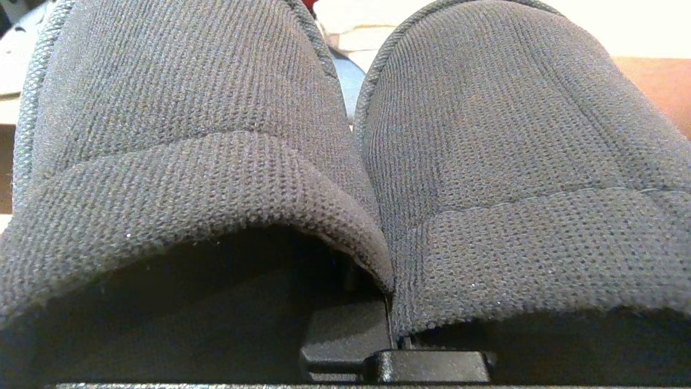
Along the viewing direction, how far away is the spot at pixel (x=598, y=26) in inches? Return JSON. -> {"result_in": 22.4}
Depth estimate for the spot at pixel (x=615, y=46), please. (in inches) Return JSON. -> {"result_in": 23.2}
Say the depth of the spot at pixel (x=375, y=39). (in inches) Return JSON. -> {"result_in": 28.1}
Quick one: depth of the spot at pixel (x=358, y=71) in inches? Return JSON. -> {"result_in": 27.8}
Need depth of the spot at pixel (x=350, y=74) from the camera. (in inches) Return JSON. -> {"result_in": 27.5}
